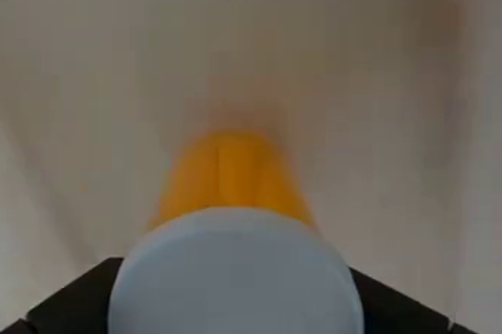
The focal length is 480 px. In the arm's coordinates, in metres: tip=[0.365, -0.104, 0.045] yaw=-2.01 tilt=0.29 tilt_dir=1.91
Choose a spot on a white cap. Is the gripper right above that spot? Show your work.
White cap: pixel (235, 316)
Going straight down, the gripper lands at: (230, 287)
Gap right in the image ≈ 0.003 m
Gap up in the image ≈ 0.017 m (measured parallel to the ground, though from here the point appears below the landing spot)
Image right, in the arm's axes = (cos(yaw), sin(yaw)) = (cos(-2.01), sin(-2.01)) = (-0.425, -0.905)
Image up, in the arm's axes = (-sin(yaw), cos(yaw)) = (0.905, -0.425)
Move = gap right * image right + gap up * image up = 0.003 * (-0.425, -0.905) + 0.017 * (0.905, -0.425) = (0.014, -0.010) m
Goal = tip + move = (0.365, -0.104) + (0.014, -0.010) = (0.379, -0.114) m
Length of the move = sqrt(0.014^2 + (-0.010)^2) = 0.017 m
Lined up (within 0.02 m)? 0.017 < 0.02, so yes
